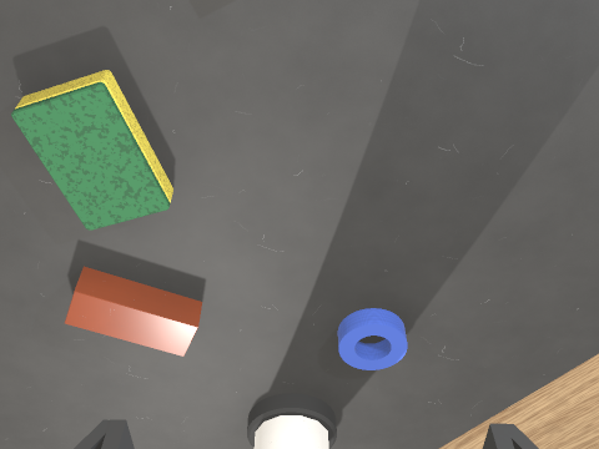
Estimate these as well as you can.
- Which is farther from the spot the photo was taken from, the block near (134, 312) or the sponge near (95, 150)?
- The block.
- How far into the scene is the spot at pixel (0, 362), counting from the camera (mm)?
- 617mm.
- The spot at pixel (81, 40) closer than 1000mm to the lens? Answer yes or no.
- Yes.
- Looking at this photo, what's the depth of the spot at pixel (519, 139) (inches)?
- 18.5in.
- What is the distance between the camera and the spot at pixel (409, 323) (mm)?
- 586mm.
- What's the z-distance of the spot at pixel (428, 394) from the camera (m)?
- 0.648m.
